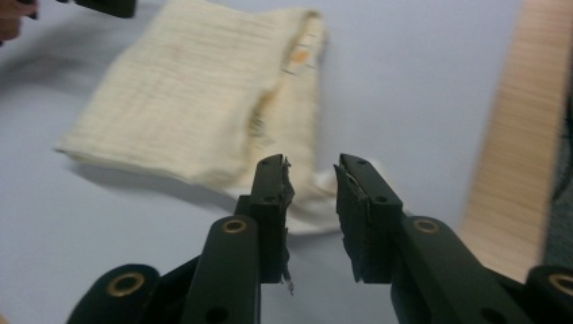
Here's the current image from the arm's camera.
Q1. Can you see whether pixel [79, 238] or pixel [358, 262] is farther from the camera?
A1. pixel [79, 238]

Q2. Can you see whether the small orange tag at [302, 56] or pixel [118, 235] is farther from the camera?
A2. the small orange tag at [302, 56]

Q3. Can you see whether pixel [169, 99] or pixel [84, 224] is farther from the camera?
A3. pixel [169, 99]

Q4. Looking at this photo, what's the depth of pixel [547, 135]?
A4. 6.5 inches

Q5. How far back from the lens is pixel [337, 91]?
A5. 7.7 inches

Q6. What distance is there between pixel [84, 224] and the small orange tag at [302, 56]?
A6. 7.1 inches

